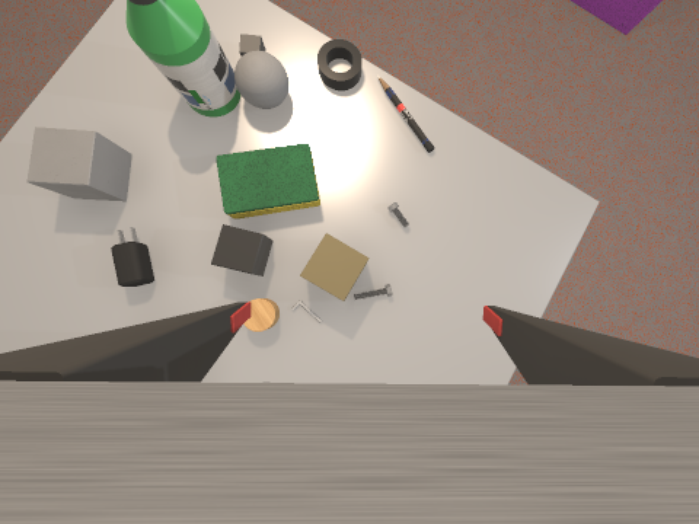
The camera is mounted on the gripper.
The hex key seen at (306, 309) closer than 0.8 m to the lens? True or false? true
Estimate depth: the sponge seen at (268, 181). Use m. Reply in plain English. The camera is separated from the sponge seen at (268, 181) by 0.362 m.
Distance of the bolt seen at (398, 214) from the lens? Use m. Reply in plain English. The camera sees the bolt seen at (398, 214) at a depth of 0.377 m.
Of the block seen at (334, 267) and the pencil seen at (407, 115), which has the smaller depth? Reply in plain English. Measured from the camera, the closer of the block seen at (334, 267) and the pencil seen at (407, 115) is the block.
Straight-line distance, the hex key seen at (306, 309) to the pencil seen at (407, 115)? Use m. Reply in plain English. The real-world distance between the hex key seen at (306, 309) and the pencil seen at (407, 115) is approximately 0.258 m.
